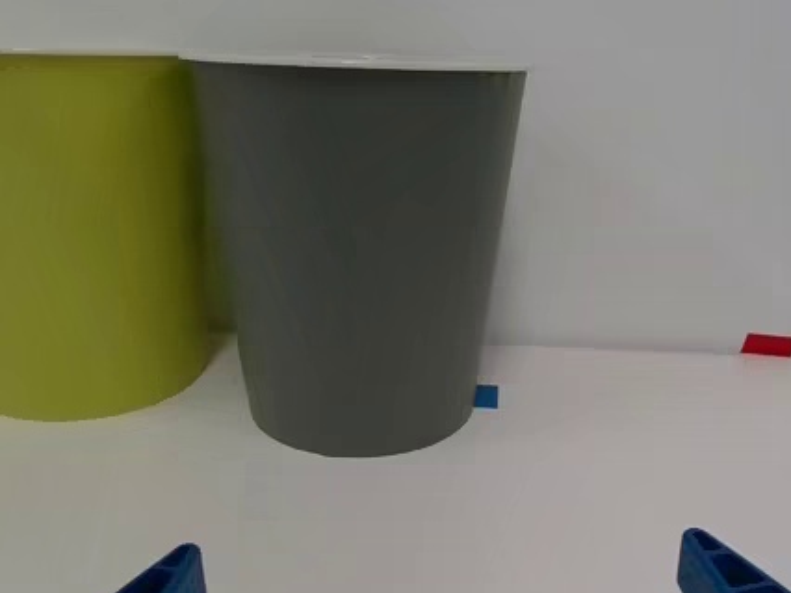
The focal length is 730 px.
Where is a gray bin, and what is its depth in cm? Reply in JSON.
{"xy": [361, 240], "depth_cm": 39.1}
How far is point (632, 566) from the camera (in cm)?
36.7
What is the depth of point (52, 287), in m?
0.441
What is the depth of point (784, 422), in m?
0.522
